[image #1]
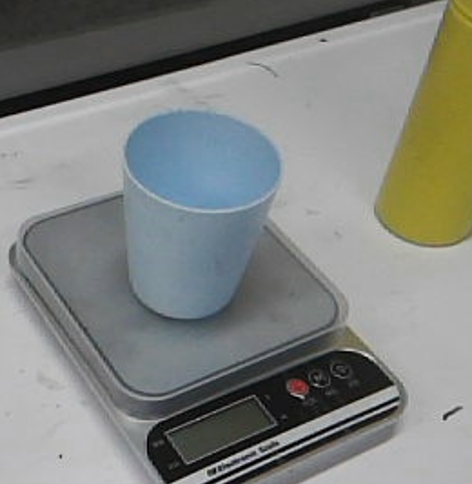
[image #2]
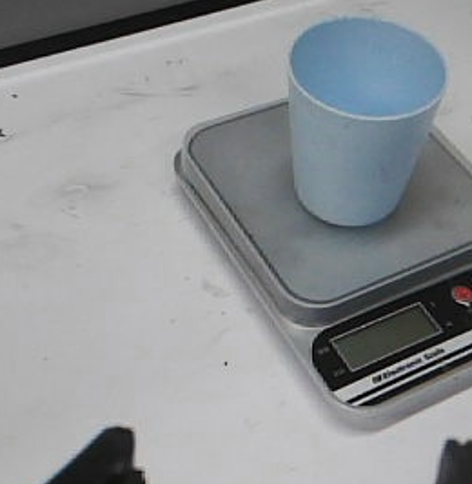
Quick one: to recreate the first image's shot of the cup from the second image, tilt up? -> Yes
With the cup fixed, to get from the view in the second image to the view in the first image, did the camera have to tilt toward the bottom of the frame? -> No
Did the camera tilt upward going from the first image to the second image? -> No
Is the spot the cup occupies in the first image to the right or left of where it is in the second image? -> Left
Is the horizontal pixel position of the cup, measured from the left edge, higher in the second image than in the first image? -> Yes
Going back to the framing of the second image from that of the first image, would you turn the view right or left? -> Left
